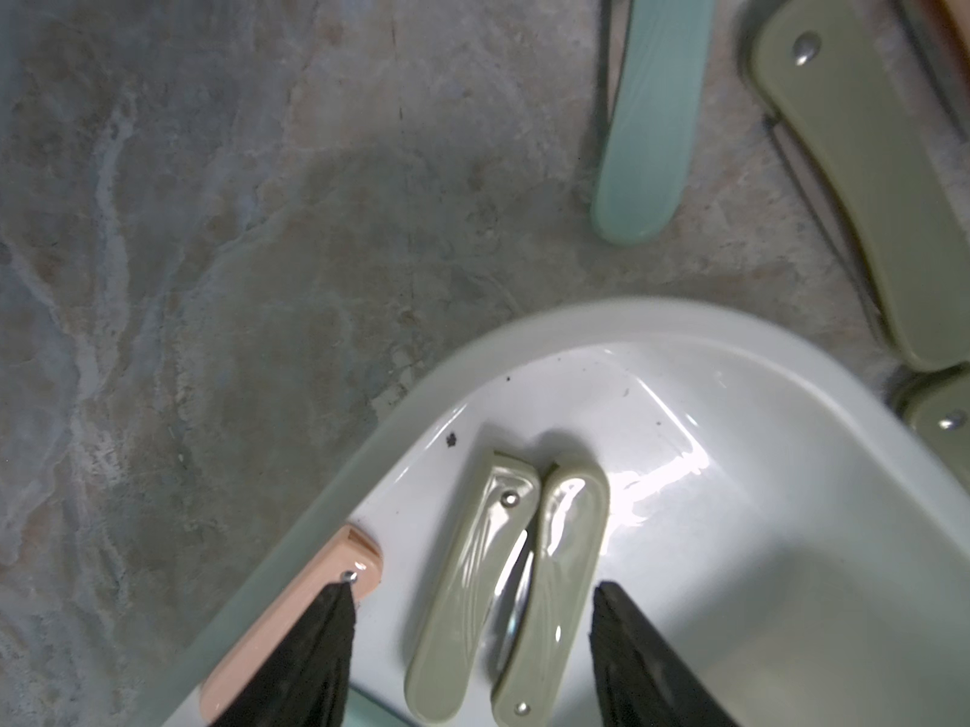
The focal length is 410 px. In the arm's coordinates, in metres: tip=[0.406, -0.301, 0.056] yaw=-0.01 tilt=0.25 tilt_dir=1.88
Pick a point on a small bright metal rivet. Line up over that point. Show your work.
Small bright metal rivet: at (808, 43)
Going straight down, the gripper lands at: (475, 515)
Error right in the picture ~ 0.082 m
Error up in the picture ~ 0.121 m
Picture right, in the arm's axes = (cos(yaw), sin(yaw)) = (cos(-0.01), sin(-0.01)) = (1.000, -0.010)
Picture up, in the arm's axes = (-sin(yaw), cos(yaw)) = (0.010, 1.000)
Move = error right * picture right + error up * picture up = 0.082 * (1.000, -0.010) + 0.121 * (0.010, 1.000) = (0.083, 0.120) m
Target = tip + move = (0.406, -0.301) + (0.083, 0.120) = (0.489, -0.181) m
Length of the move = sqrt(0.083**2 + 0.120**2) = 0.146 m
Lined up already (within 0.02 m)? 0.146 >= 0.02, so no
